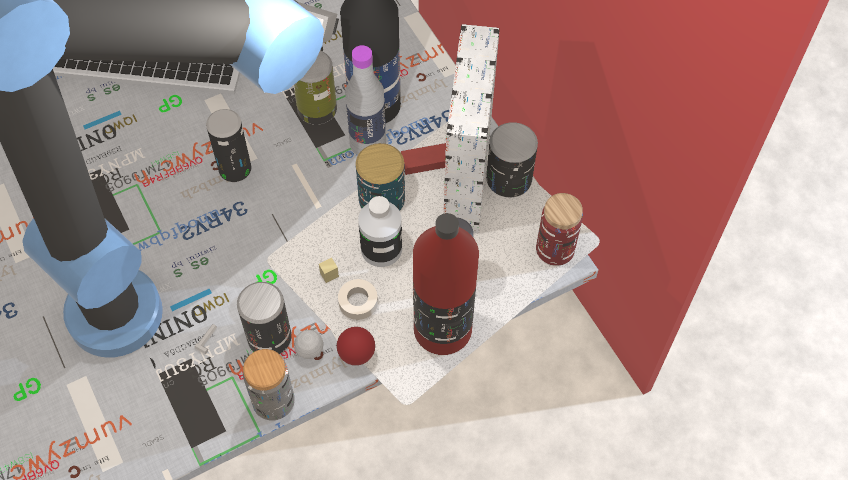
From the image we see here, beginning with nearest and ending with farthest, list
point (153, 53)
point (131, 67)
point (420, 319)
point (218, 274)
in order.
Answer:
point (153, 53), point (420, 319), point (218, 274), point (131, 67)

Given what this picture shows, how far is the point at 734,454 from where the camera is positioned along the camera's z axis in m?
2.436

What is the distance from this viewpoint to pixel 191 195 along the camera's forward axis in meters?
1.853

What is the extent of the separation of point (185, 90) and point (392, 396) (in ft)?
2.848

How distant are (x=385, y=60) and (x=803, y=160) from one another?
55.72 inches

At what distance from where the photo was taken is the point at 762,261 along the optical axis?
266.5 centimetres

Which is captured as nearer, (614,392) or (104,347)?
(104,347)

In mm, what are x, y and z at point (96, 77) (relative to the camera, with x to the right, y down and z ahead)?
(-553, -274, 1957)

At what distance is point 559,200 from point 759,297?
1.090m

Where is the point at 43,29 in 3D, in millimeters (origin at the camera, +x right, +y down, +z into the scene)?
(-384, -212, 1170)

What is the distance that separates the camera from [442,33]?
8.812 feet

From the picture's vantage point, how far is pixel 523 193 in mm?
1850

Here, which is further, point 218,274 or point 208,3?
point 218,274

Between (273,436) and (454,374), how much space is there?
89.3 centimetres

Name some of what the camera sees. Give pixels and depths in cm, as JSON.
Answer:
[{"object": "can", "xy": [511, 159], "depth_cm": 175.8}]

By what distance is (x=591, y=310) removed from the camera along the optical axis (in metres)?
2.570

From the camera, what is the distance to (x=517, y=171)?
70.17 inches

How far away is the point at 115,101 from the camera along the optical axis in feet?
6.379
